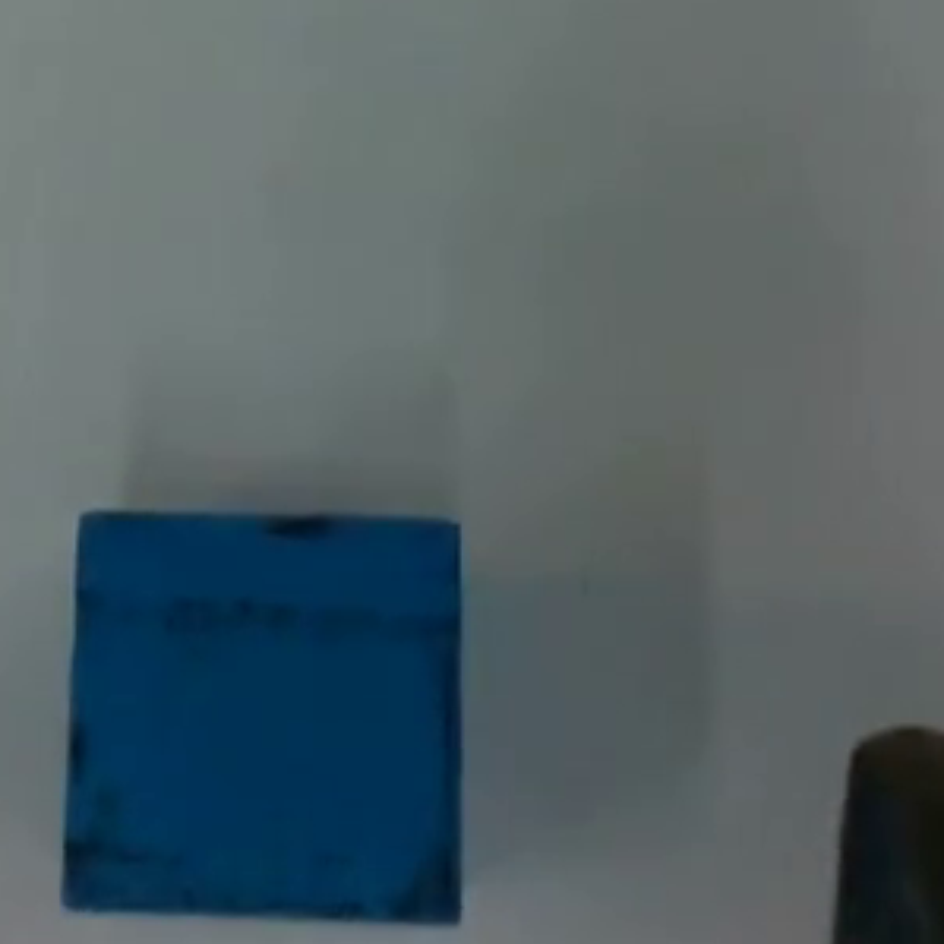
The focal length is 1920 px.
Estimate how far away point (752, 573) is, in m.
0.298
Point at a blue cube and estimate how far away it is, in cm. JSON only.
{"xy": [269, 715], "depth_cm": 24.7}
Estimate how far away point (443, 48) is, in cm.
32.2
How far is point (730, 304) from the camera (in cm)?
30.8
